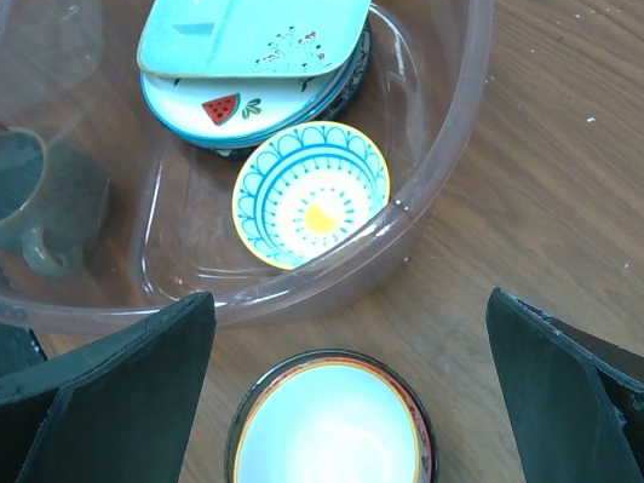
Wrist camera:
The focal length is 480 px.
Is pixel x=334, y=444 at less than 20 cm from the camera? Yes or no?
no
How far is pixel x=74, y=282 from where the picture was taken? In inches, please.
Maybe 16.2 in.
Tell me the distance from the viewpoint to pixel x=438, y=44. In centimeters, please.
Roughly 39.1 cm from the viewpoint.
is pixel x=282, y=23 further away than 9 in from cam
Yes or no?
yes
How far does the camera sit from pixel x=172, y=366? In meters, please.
Somewhere near 0.118 m.
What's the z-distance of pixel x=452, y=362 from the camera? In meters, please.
It's about 0.344 m away.
